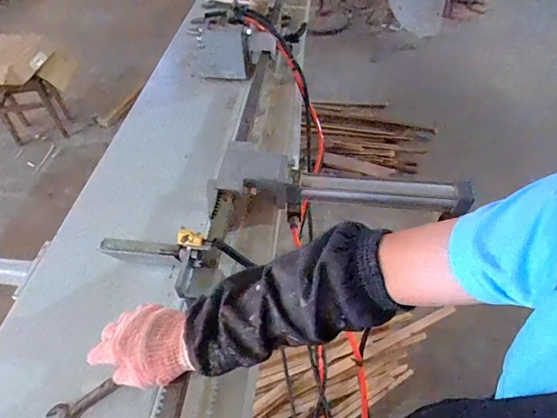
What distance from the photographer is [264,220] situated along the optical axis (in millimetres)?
703

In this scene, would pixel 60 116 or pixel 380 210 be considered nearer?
pixel 380 210

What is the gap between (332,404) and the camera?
3.778 feet

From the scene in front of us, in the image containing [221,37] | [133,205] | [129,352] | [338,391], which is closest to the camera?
[129,352]

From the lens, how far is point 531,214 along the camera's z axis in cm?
26.3

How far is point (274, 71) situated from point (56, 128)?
5.508 ft

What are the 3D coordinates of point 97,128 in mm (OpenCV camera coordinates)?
(-1086, -485, 2277)

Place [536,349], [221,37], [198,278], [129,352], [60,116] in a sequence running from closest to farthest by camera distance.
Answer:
[536,349] → [129,352] → [198,278] → [221,37] → [60,116]

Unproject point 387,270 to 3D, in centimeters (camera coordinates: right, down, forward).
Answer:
(10.5, 6.0, 36.6)

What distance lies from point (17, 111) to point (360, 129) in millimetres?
1898

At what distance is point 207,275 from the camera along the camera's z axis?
21.88 inches

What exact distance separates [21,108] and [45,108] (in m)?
0.12

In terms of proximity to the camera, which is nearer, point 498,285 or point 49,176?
point 498,285

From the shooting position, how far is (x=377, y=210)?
0.73 metres

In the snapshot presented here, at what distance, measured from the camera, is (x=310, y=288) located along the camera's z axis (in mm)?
378

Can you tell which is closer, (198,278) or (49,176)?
(198,278)

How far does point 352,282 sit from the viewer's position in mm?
372

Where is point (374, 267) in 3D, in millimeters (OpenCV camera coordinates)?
(93, 57, 366)

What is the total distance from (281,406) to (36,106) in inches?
78.84

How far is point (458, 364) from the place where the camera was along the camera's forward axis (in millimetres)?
1247

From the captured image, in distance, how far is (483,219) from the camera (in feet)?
0.97

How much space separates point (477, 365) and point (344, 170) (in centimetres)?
102.4

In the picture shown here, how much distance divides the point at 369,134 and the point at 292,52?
1.15 m
